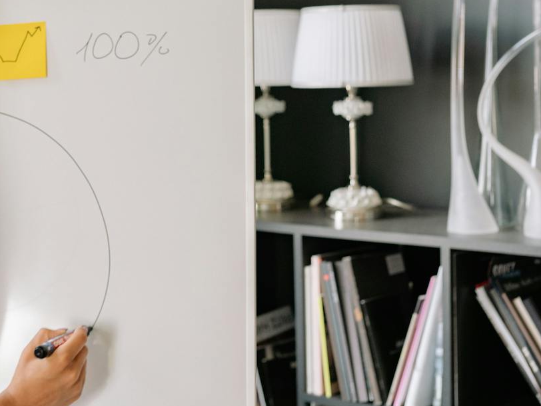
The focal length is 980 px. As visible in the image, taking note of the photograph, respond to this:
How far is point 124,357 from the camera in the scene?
1292mm

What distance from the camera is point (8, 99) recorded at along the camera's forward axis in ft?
4.31

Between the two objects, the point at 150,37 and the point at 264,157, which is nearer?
the point at 150,37

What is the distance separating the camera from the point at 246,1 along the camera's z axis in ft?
4.04

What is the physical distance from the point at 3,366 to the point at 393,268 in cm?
92

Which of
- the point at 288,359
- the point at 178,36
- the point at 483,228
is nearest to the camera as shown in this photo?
the point at 178,36

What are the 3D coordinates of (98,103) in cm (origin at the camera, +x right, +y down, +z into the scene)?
(-23, -13, 129)

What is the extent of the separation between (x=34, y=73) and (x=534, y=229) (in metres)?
0.94

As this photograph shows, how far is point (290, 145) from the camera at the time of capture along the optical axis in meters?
2.45

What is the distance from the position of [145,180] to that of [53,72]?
0.20 m

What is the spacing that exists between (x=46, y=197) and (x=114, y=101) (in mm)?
161

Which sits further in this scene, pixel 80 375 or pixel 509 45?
pixel 509 45

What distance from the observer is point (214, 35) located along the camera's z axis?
1245mm

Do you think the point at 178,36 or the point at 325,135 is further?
the point at 325,135

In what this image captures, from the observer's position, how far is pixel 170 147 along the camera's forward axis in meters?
1.27

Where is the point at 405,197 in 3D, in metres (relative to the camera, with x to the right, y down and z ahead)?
(0.30, -0.01, 2.25)

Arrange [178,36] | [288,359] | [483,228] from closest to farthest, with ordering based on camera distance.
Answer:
[178,36], [483,228], [288,359]

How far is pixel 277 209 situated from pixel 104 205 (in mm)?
944

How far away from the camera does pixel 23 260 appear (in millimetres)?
1306

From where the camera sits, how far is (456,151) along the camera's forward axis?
6.13ft

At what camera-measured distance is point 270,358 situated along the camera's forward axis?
215cm

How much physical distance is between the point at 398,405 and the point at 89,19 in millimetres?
998

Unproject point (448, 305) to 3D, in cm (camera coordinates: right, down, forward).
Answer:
(31, 18, 179)
